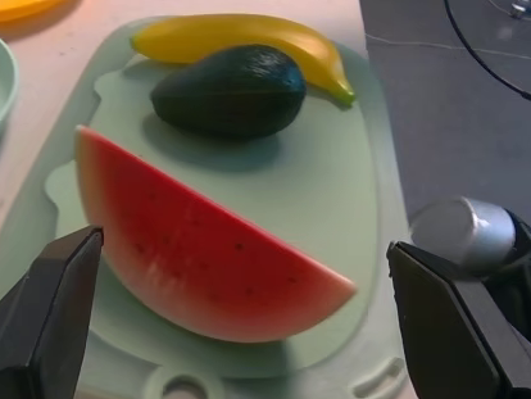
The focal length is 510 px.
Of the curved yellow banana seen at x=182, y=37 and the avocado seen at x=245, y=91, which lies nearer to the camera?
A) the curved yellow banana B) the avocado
B) the avocado
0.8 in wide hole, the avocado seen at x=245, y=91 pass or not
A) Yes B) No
B) No
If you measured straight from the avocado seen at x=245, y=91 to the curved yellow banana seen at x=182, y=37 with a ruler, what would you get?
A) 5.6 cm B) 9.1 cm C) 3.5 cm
B) 9.1 cm
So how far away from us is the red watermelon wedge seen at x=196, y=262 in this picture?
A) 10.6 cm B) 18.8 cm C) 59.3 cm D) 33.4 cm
B) 18.8 cm
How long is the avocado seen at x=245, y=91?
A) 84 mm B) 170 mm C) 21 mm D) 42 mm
A) 84 mm
